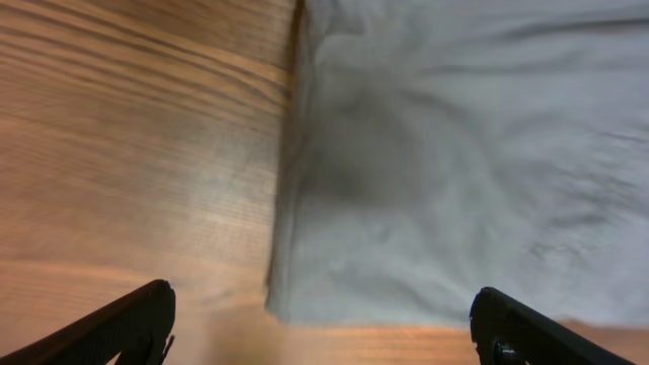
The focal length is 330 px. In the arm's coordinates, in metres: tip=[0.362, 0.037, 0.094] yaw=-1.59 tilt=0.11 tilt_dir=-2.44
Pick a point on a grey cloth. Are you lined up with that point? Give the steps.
Grey cloth: pixel (464, 178)
Where the gripper would land: (311, 149)
Error right in the image ~ 0.093 m
Error up in the image ~ -0.022 m
Image right, in the arm's axes = (cos(yaw), sin(yaw)) = (cos(-1.59), sin(-1.59)) = (-0.019, -1.000)
Image up, in the arm's axes = (-sin(yaw), cos(yaw)) = (1.000, -0.019)
Move = error right * image right + error up * image up = 0.093 * (-0.019, -1.000) + (-0.022) * (1.000, -0.019) = (-0.024, -0.093) m
Target = tip + move = (0.362, 0.037) + (-0.024, -0.093) = (0.338, -0.056) m
Length of the move = sqrt((-0.024)**2 + (-0.093)**2) = 0.096 m
Lined up (within 0.02 m)? 0.096 >= 0.02, so no
